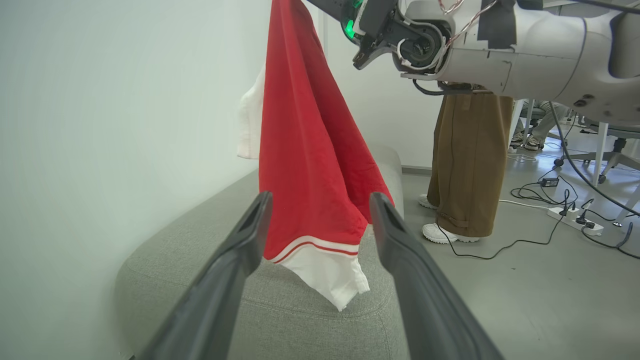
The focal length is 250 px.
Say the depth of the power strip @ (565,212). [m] 1.276 m
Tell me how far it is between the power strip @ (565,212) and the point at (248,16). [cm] 181.3 cm
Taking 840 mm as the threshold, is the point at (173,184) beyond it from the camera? no
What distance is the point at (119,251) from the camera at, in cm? 51.0 cm
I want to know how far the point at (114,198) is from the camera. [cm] 49.0 cm
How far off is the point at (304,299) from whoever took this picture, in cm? 37.9 cm
